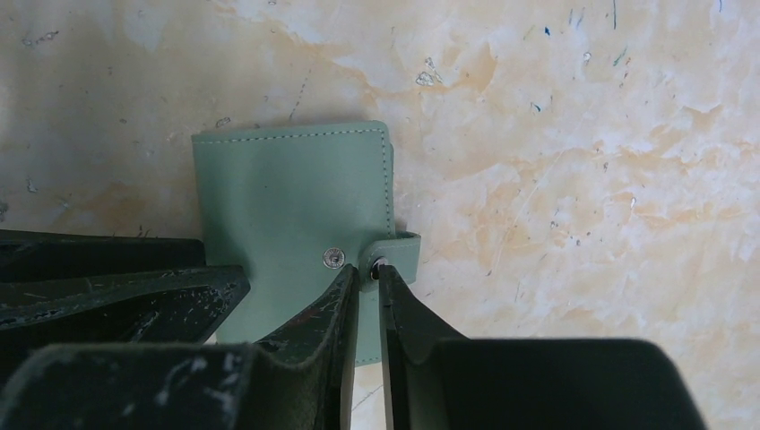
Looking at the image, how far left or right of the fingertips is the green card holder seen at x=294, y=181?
2.9cm to the left
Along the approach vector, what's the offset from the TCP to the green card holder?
about 2.5cm
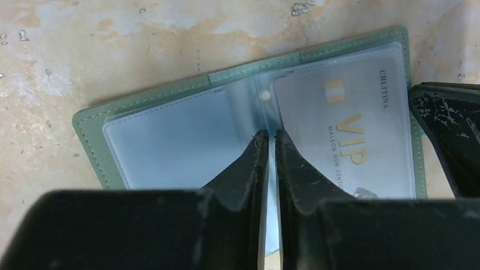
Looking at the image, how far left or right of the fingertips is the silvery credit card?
3.6cm to the right
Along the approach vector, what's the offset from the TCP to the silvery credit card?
about 1.9cm
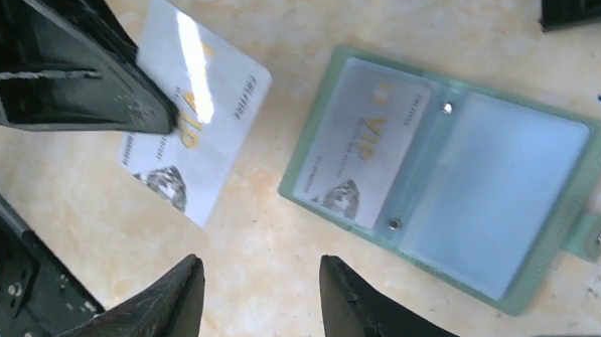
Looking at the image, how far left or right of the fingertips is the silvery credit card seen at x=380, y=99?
6.6cm to the right
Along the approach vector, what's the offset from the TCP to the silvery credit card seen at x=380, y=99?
about 13.2cm
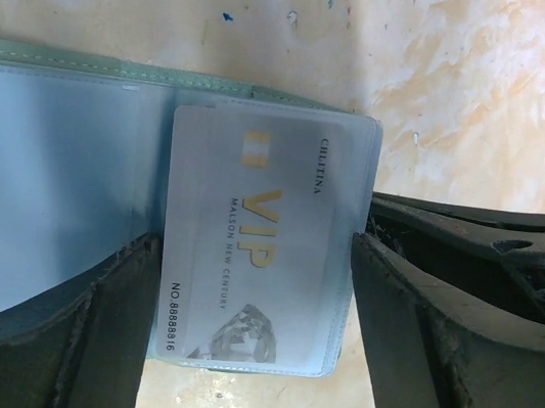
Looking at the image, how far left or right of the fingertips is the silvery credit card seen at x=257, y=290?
0.1cm to the right
